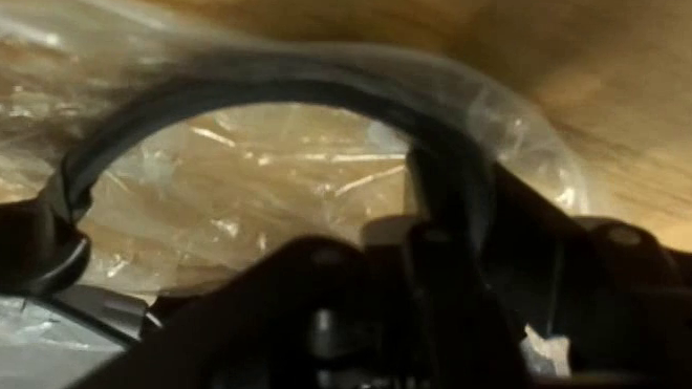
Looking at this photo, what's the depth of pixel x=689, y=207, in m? About 0.170 m from the camera.
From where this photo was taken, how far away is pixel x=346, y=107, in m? The depth is 0.133 m.
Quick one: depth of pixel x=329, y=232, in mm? Depth: 183 mm.
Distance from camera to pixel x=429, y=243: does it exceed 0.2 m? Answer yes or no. No
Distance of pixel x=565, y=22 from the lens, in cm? Maybe 11.7 cm.
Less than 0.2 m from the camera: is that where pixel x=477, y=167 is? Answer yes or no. Yes
